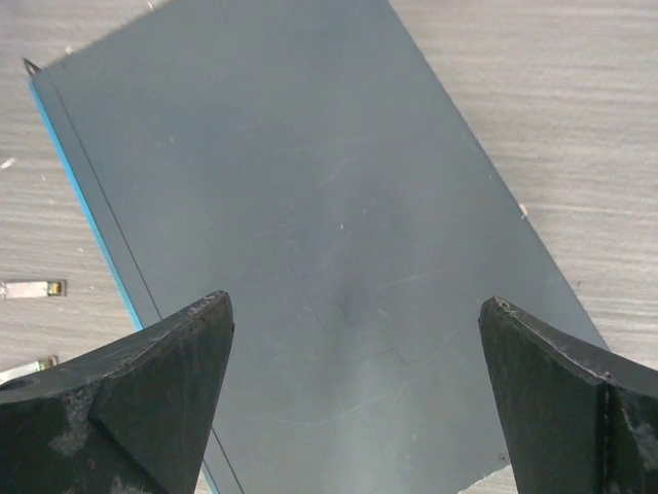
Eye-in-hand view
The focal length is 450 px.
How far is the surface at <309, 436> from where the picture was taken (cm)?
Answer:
Depth: 30.7 cm.
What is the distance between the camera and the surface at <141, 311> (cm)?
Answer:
The camera is 34.0 cm from the surface at <141, 311>.
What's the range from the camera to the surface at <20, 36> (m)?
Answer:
Maybe 0.443 m.
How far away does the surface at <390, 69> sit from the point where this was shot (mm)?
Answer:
The surface at <390, 69> sits about 342 mm away.
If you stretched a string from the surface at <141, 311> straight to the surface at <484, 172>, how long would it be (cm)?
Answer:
27.4 cm or so.
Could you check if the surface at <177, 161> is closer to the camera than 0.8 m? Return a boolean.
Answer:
true
